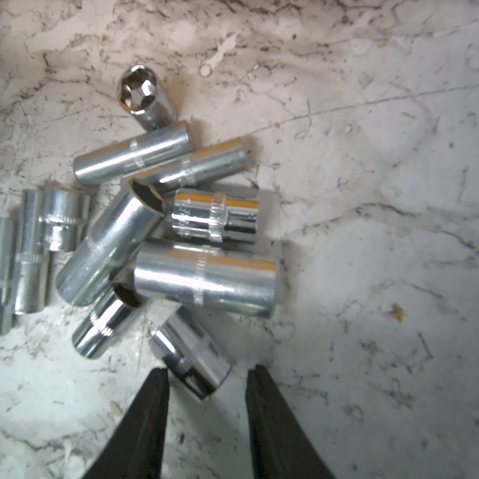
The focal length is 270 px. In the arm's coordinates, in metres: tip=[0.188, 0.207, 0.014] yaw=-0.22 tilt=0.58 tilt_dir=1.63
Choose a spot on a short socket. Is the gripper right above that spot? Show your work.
Short socket: at (191, 361)
Where the gripper would land: (209, 387)
Gap right in the picture ~ -0.006 m
Gap up in the picture ~ 0.009 m
Picture right, in the arm's axes = (cos(yaw), sin(yaw)) = (cos(-0.22), sin(-0.22)) = (0.976, -0.218)
Picture up, in the arm's axes = (-sin(yaw), cos(yaw)) = (0.218, 0.976)
Move = gap right * picture right + gap up * picture up = -0.006 * (0.976, -0.218) + 0.009 * (0.218, 0.976) = (-0.004, 0.010) m
Goal = tip + move = (0.188, 0.207) + (-0.004, 0.010) = (0.184, 0.217) m
Length of the move = sqrt((-0.004)**2 + 0.010**2) = 0.011 m
Lined up (within 0.02 m)? 0.011 < 0.02, so yes
